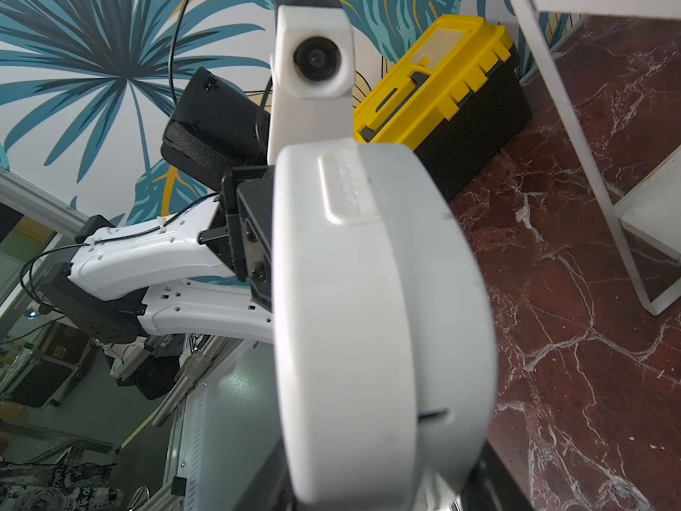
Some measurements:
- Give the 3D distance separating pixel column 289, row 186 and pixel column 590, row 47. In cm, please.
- 70.6 centimeters
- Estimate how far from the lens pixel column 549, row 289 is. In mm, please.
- 413 millimeters
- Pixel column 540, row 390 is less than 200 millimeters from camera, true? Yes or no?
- no
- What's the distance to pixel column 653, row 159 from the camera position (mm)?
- 391 millimeters
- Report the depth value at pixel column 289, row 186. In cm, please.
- 8.1 centimeters
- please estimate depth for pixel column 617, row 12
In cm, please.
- 11.4 centimeters
